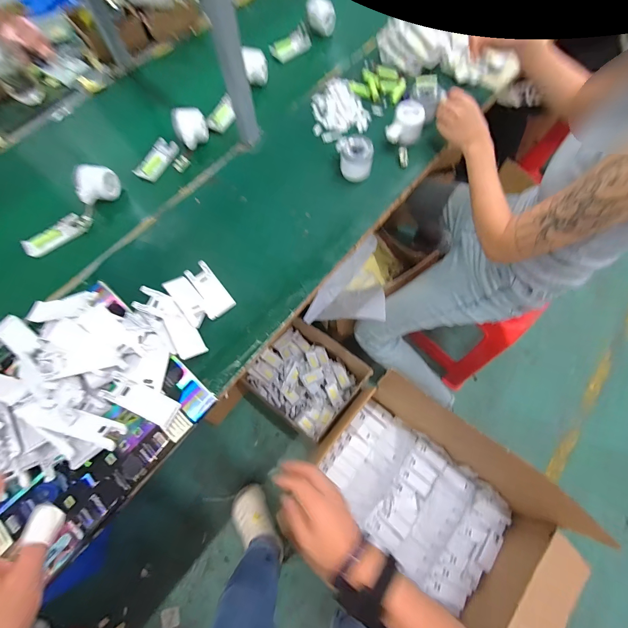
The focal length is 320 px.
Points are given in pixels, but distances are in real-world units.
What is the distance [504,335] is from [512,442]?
0.50m

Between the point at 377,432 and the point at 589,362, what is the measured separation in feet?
2.85

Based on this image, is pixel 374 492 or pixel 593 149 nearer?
pixel 593 149

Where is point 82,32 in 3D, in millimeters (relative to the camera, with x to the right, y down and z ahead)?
(-563, -684, 775)

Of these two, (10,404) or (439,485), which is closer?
(10,404)

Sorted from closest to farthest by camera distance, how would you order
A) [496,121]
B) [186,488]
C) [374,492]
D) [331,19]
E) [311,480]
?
[311,480]
[331,19]
[374,492]
[186,488]
[496,121]

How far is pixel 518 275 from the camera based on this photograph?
26.67 inches

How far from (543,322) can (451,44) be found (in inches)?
40.16

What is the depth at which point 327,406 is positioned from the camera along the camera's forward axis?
104.9 centimetres

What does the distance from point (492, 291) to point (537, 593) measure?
671mm

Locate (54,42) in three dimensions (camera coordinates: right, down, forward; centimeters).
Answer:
(-62.8, -65.5, 77.1)

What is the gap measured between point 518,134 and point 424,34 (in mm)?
704

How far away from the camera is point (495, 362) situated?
3.936 feet

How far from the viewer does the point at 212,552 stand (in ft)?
3.39

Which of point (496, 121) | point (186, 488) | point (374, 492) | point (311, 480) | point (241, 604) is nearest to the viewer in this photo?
point (311, 480)

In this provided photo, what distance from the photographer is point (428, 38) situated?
2.371 feet

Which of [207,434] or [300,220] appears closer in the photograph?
[300,220]

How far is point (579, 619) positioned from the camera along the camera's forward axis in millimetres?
931

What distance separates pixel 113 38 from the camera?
0.73 m

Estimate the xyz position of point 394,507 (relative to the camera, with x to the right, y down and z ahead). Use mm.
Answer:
(239, 578, 952)

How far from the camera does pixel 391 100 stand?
2.318 feet

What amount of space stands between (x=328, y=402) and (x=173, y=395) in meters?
0.63

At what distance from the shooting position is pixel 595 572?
96.4cm
